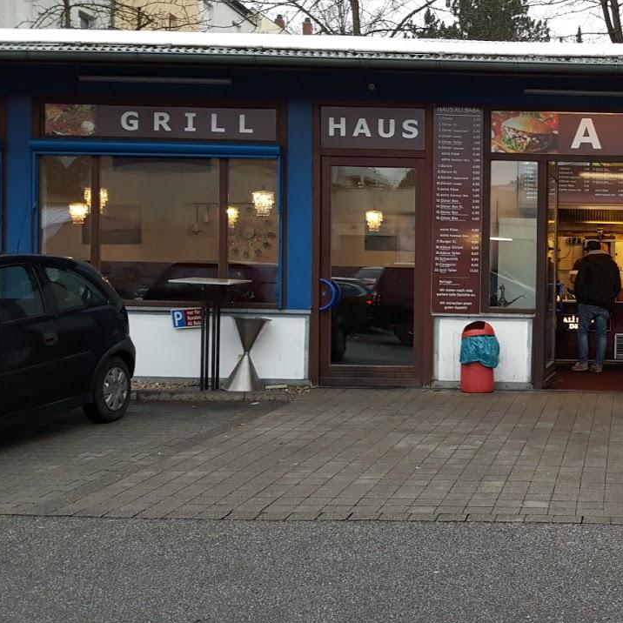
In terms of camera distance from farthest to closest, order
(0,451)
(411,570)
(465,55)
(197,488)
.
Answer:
(465,55) → (0,451) → (197,488) → (411,570)

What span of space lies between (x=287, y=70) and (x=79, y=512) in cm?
600

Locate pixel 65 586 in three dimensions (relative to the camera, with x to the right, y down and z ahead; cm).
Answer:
(-116, 130, 471)

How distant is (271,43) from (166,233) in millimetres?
2405

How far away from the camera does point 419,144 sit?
1079 centimetres

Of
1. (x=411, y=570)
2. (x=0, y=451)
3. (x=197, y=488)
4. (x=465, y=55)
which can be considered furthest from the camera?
(x=465, y=55)

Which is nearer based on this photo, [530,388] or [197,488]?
[197,488]

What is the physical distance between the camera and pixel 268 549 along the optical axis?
526 centimetres

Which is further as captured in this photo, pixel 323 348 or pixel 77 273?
pixel 323 348

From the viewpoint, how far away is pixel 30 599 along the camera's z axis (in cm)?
452

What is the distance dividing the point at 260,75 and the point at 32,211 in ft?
9.82

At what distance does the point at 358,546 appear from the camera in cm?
530

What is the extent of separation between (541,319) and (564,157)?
1.78 metres

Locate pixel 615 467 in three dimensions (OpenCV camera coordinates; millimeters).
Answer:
(2192, 1125, 7118)

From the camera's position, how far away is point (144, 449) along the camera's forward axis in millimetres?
7841

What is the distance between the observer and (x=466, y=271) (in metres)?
10.8

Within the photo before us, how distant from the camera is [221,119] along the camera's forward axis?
10932 millimetres

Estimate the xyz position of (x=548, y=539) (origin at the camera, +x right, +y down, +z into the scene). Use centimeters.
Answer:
(130, 124, 540)

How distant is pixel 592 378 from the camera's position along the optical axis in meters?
12.2

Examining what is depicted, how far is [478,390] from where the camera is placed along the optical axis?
10613 millimetres

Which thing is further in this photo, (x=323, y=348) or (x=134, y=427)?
(x=323, y=348)

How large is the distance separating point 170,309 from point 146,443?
311cm

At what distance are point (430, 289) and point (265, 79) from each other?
293 centimetres
